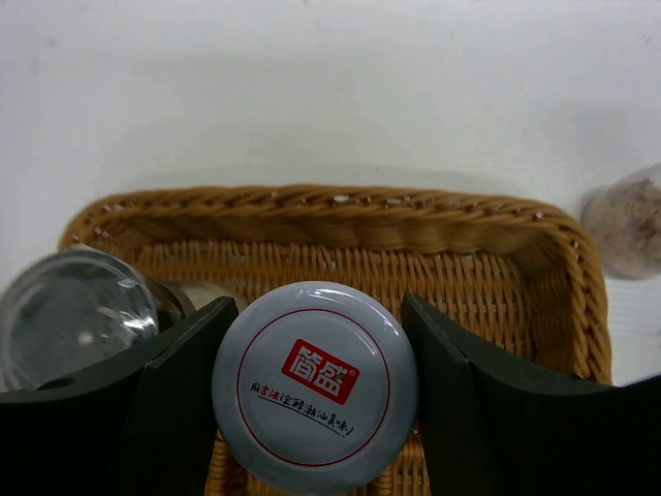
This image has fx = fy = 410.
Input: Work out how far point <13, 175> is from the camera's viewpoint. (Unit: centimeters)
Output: Approx. 31.2 cm.
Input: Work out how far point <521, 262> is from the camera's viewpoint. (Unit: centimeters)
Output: Approx. 24.7 cm.
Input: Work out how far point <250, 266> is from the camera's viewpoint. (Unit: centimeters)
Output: Approx. 27.0 cm.
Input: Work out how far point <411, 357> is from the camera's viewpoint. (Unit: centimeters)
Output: Approx. 11.9 cm.
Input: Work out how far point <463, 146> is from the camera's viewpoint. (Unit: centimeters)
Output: Approx. 28.4 cm.
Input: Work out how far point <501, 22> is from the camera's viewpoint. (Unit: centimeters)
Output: Approx. 30.0 cm.
